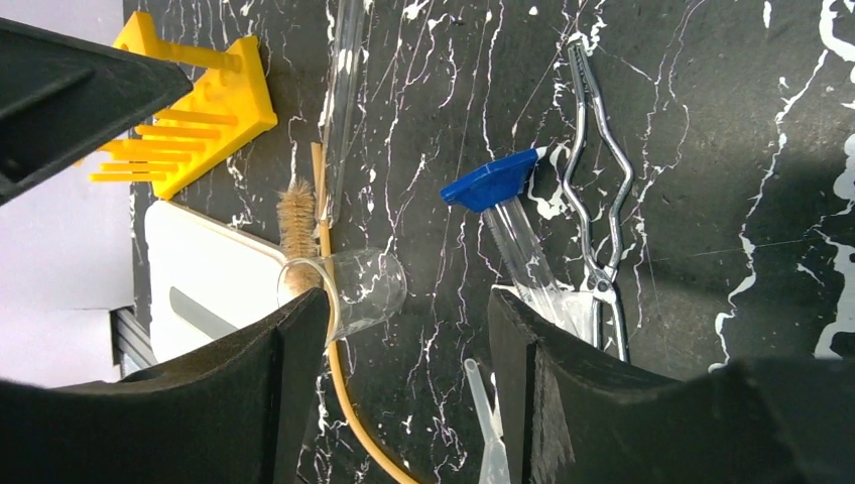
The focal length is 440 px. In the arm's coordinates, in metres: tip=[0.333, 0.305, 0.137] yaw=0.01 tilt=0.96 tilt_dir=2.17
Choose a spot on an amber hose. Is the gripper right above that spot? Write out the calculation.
Amber hose: pixel (337, 372)
Where the gripper would land: (546, 257)
Offset right in the image: about -0.177 m
Offset up in the image: about -0.110 m
Image right, in the arm's axes = (cos(yaw), sin(yaw)) = (cos(0.01), sin(0.01)) = (1.000, 0.010)
Image up, in the arm's axes = (-sin(yaw), cos(yaw)) = (-0.010, 1.000)
Move = offset right * image right + offset up * image up = -0.177 * (1.000, 0.010) + (-0.110) * (-0.010, 1.000) = (-0.176, -0.112) m
Goal = tip + move = (0.333, 0.305) + (-0.176, -0.112) = (0.157, 0.193) m
Length of the move = sqrt((-0.176)^2 + (-0.112)^2) = 0.209 m
Lined up (within 0.02 m)? 0.209 >= 0.02, so no
